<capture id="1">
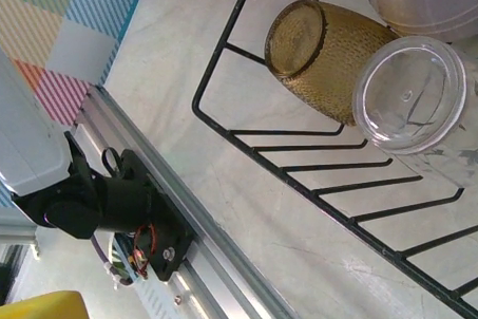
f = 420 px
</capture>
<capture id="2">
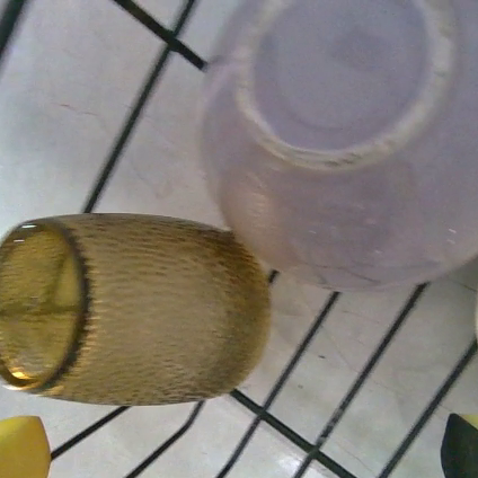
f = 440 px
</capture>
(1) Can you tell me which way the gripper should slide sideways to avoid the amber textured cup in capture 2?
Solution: Right.
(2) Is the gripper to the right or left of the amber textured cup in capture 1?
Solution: Left.
